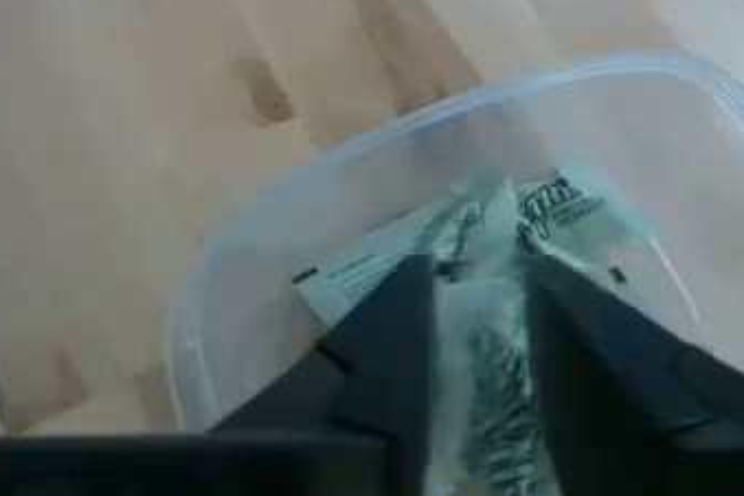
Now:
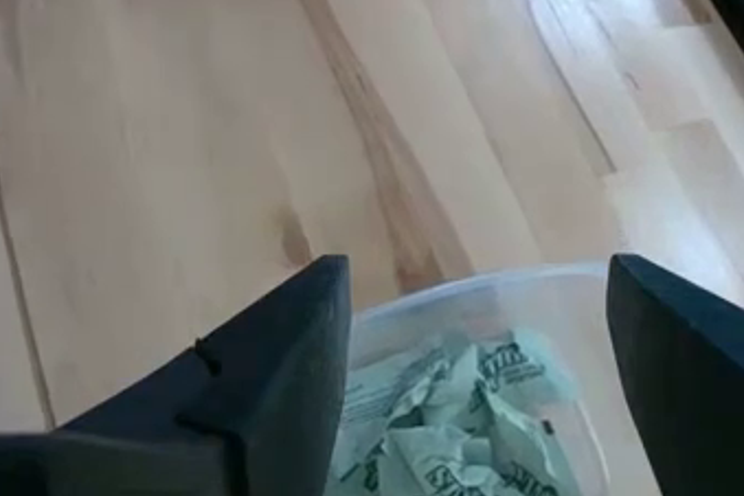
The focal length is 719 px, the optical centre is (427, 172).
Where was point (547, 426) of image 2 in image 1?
[617, 274]
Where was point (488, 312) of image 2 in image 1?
[524, 152]
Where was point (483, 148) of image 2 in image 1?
out of view
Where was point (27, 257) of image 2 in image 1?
out of view
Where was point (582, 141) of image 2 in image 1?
out of view
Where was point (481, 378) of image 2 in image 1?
[525, 222]
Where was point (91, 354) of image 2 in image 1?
[21, 256]
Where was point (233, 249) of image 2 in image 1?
[190, 110]
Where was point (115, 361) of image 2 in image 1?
[53, 260]
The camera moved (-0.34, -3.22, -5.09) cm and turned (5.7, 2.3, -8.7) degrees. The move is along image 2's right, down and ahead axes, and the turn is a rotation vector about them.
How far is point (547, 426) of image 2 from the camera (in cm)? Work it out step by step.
In image 1: (617, 274)
Lens distortion: small
Corrected for the turn = (617, 274) rotated by (-5.7, -2.3, 8.7) degrees = (567, 373)
Parallax in y = 373 - 426 = -53 px
Pixels from centre = 373 - 172 = 201 px
Depth = (focal length · move down - pixels from centre · move ahead) / parallax = (719 · (-3.22) - 201 · (-5.09)) / (-53) = (-2315.18 - (-1023.09)) / (-53) = -1292.09 / (-53) = 24.4 cm
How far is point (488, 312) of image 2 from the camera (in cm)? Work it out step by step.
In image 1: (524, 152)
Lens distortion: small
Corrected for the turn = (524, 152) rotated by (-5.7, -2.3, 8.7) degrees = (492, 236)
Parallax in y = 236 - 312 = -76 px
Pixels from centre = 236 - 172 = 64 px
Depth = (focal length · move down - pixels from centre · move ahead) / parallax = (719 · (-3.22) - 64 · (-5.09)) / (-76) = (-2315.18 - (-325.76)) / (-76) = -1989.42 / (-76) = 26.2 cm
